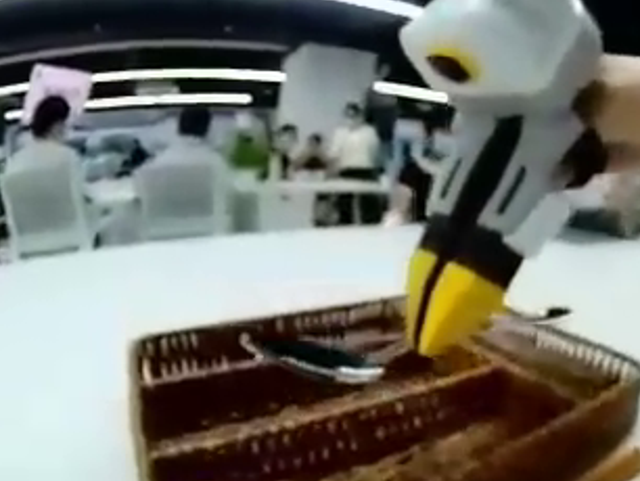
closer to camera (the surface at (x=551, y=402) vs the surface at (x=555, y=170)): The surface at (x=555, y=170).
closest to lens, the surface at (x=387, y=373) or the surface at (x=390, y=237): The surface at (x=387, y=373).
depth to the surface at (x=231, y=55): 418 cm.
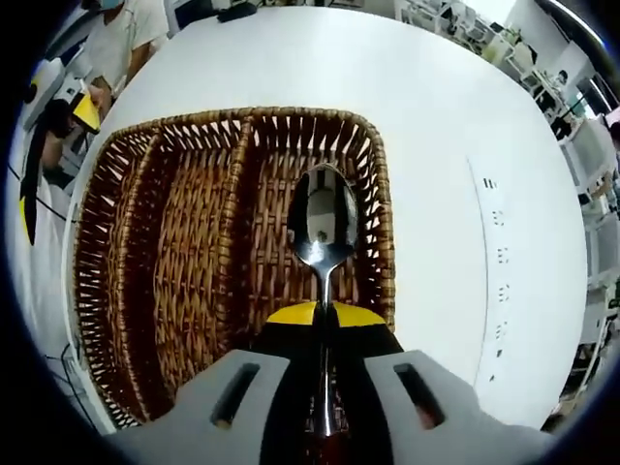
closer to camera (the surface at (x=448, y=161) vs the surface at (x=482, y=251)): The surface at (x=482, y=251).
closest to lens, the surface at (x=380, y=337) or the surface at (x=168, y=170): The surface at (x=380, y=337).
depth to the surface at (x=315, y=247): 11 cm.
